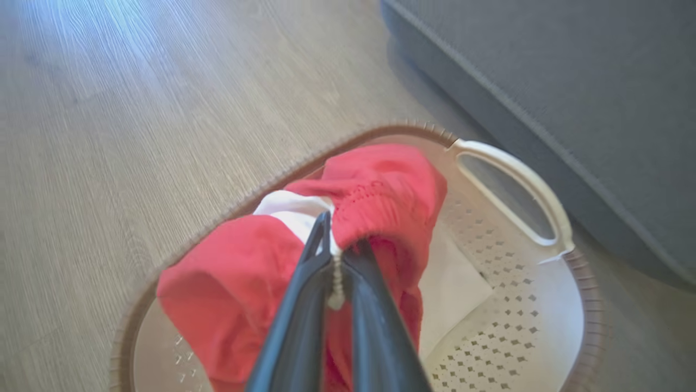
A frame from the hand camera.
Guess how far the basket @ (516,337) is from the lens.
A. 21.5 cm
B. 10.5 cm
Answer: A
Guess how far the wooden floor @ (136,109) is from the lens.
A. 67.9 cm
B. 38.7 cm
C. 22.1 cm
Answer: B
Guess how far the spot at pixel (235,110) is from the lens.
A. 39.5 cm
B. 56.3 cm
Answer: A
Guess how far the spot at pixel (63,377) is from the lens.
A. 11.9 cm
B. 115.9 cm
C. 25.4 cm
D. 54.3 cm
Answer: C
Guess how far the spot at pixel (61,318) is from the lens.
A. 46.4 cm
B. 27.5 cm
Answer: B
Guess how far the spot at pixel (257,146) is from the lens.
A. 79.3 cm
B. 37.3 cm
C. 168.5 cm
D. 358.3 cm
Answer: B
